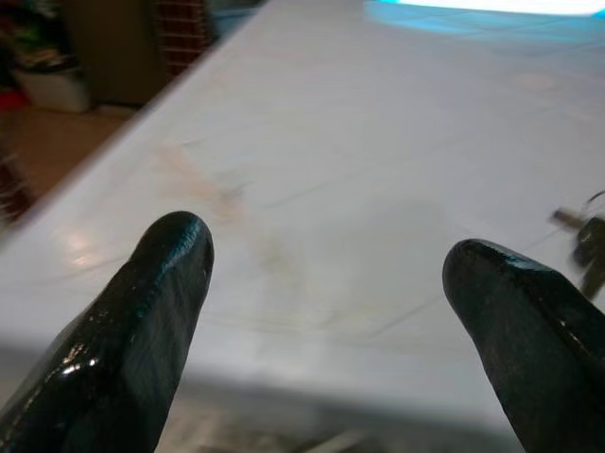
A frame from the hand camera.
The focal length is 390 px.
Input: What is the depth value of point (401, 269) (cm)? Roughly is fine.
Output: Approximately 21 cm.
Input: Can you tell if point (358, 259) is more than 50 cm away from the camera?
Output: No.
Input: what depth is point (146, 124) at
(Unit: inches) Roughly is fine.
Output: Approximately 13 in.
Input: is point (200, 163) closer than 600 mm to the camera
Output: Yes.
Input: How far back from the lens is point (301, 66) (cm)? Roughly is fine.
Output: Approximately 45 cm.
